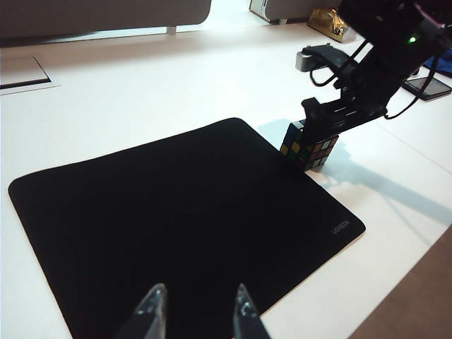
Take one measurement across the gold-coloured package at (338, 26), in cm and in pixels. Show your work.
True size ≈ 15.8 cm
Endpoints: (312, 12), (355, 35)
Size in pixels = √((355 - 312)² + (35 - 12)²) = 49 px
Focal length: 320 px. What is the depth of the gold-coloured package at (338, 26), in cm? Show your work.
Distance = focal length × true size / size in pixels = 320 × 15.8 / 49 = 103.2 cm
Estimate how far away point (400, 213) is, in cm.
48.6
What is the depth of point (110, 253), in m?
0.339
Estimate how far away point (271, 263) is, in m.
0.372
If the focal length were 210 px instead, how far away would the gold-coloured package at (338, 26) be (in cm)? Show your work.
Distance = focal length × true size / size in pixels = 210 × 15.8 / 49 = 67.7 cm
